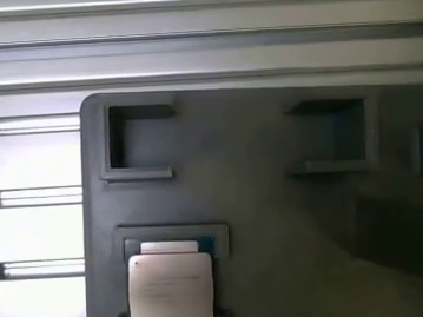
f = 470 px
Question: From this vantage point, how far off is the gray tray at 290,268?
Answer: 24.7 centimetres

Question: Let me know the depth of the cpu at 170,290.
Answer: 22.3 centimetres

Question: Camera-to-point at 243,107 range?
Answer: 25.1 centimetres

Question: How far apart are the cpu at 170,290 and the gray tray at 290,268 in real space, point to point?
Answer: 6.6 centimetres

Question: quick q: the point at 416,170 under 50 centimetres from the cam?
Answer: yes

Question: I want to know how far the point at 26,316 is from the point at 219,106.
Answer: 15.4 centimetres

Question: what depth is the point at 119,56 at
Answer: 25.2 centimetres

